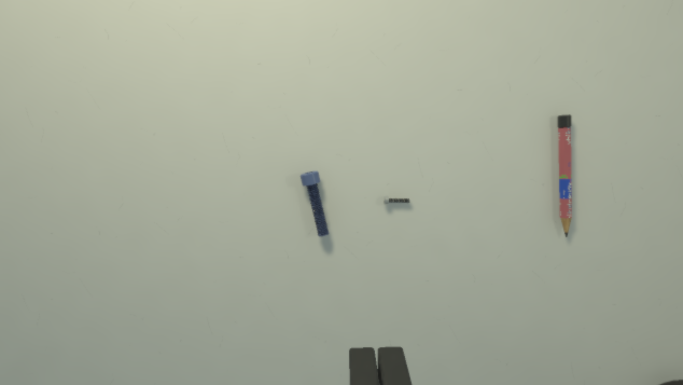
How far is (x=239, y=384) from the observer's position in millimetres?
412

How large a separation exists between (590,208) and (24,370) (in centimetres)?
52.1

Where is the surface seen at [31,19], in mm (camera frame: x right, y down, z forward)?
(-248, -138, 363)

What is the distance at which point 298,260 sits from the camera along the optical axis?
0.393 metres

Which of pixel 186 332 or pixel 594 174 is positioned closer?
pixel 594 174

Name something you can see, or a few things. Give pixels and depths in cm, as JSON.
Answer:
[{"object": "bolt", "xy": [316, 201], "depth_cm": 37.3}, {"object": "pencil", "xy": [565, 170], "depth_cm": 36.9}]

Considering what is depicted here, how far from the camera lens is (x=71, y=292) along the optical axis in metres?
0.399

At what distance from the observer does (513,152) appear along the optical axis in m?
0.377

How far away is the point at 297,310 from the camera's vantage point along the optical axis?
0.400 m

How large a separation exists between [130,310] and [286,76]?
246mm

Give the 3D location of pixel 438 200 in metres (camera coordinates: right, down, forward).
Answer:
(0.082, 0.006, 0.384)

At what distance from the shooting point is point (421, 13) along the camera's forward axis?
360 millimetres

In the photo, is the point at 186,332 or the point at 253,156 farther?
the point at 186,332

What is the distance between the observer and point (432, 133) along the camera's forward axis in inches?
14.76

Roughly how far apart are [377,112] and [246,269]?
0.175m

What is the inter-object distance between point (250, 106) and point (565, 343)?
0.342 meters

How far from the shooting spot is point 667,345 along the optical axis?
403mm
